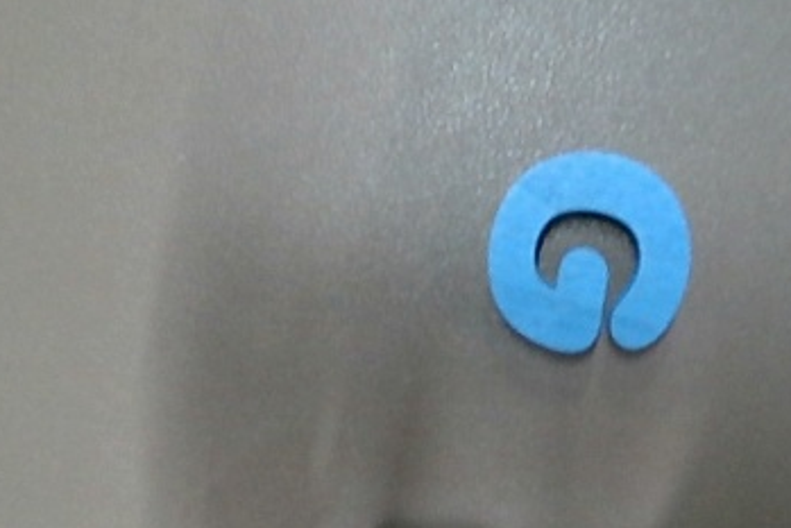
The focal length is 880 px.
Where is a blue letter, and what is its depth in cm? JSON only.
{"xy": [590, 182], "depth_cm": 13.4}
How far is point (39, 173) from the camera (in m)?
0.149
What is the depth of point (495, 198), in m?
0.143
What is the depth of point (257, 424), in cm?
14.9
